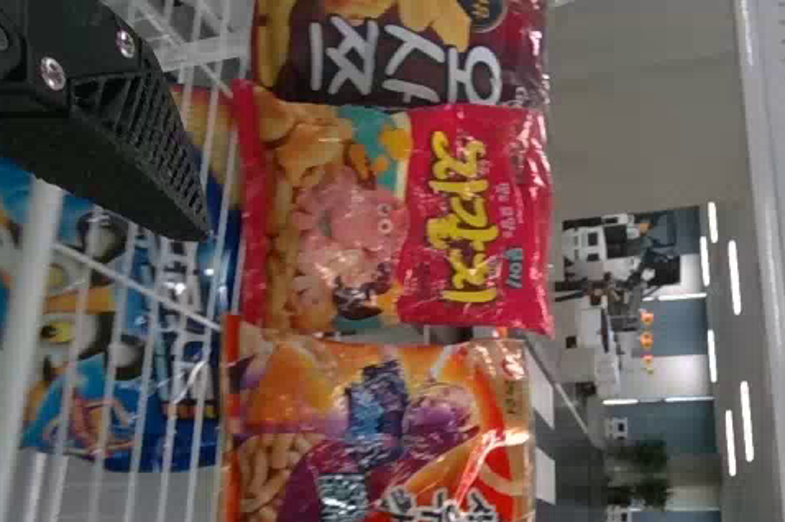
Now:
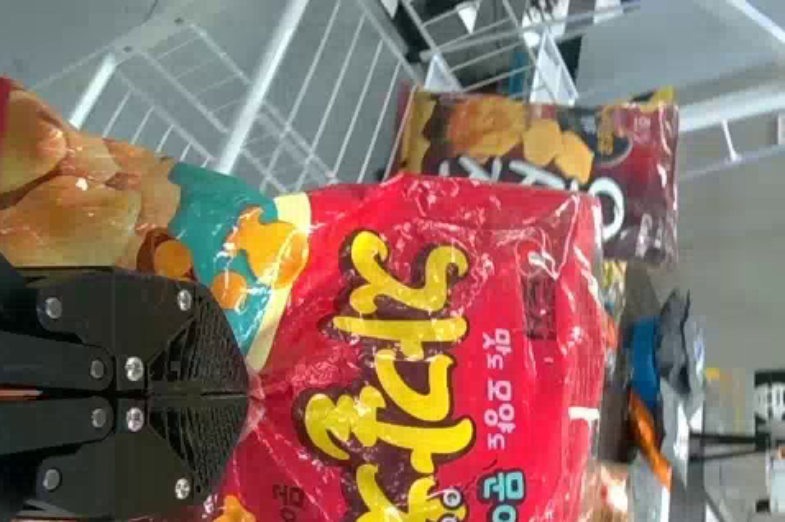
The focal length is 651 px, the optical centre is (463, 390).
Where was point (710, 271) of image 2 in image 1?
hidden
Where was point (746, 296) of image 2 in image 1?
[565, 145]
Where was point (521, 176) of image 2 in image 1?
[398, 42]
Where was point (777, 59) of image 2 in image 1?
out of view
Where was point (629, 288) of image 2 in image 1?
hidden
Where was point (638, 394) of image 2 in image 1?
hidden
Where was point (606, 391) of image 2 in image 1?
hidden
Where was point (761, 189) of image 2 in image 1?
[581, 35]
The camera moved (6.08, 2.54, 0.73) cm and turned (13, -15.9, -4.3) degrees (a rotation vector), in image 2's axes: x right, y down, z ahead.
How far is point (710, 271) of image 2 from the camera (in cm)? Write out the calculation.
Match in image 1: hidden, so can't triangulate
Depth by eye: about 195.5 cm
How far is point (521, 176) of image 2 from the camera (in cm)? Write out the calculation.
Match in image 1: (398, 42)
Lens distortion: small
With the camera's turn undone = (398, 42) rotated by (-13, 15.9, 4.3) degrees = (598, 214)
Parallax in x = 598 - 521 = 77 px
Pixels from centre = 598 - 463 = 135 px
Depth = (focal length * move right - pixels from centre * move ahead) / parallax = (651 * 6.08 - 135 * 0.73) / 77 = (3958.08 - 98.55) / 77 = 3859.53 / 77 = 50.1 cm
